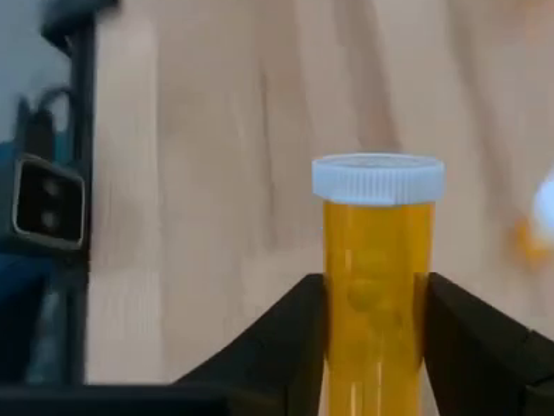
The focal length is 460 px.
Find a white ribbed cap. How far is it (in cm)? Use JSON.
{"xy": [358, 179], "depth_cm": 8.5}
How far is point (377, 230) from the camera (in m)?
0.086
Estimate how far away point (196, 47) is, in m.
0.289
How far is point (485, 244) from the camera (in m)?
0.219
